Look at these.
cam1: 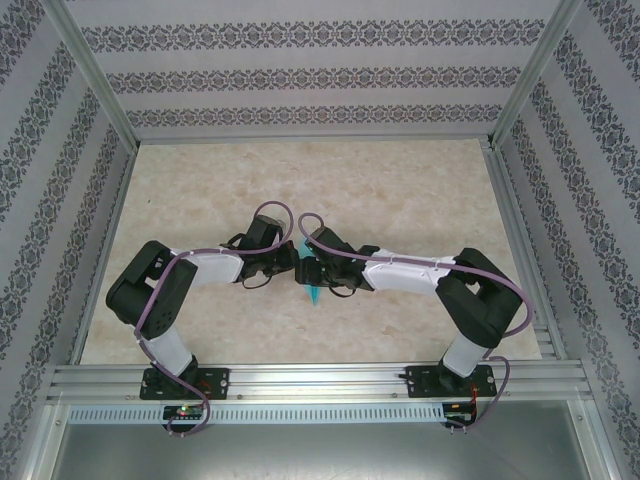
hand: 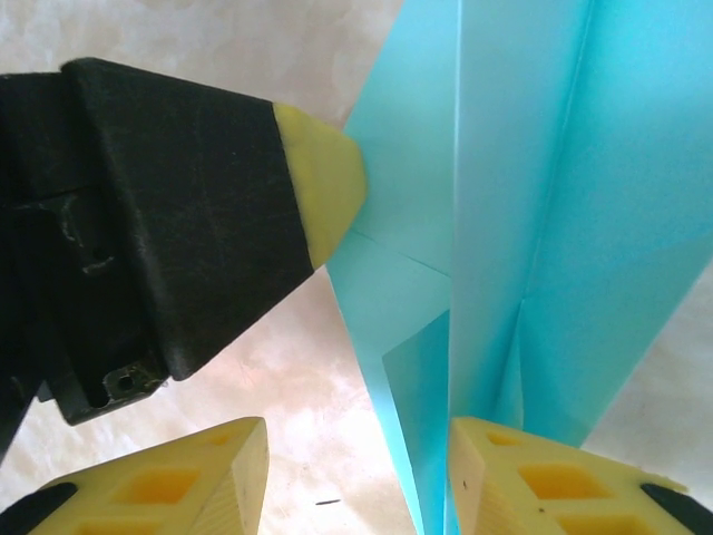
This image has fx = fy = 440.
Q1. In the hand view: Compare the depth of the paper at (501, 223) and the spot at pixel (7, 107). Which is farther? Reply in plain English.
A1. The paper at (501, 223) is the farther one.

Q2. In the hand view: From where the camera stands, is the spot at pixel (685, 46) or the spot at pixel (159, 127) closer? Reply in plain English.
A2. That would be the spot at pixel (159, 127).

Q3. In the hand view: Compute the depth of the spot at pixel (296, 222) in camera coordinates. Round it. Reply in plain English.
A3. The depth is 8 cm.

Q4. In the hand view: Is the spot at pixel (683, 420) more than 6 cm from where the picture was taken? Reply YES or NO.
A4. YES.

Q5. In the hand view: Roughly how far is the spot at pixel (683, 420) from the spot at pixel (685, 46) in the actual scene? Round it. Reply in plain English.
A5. roughly 8 cm

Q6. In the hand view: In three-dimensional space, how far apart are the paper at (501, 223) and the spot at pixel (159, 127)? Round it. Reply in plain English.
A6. I'd say 8 cm.

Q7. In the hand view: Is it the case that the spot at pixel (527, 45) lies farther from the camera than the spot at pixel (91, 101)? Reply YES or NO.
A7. YES.

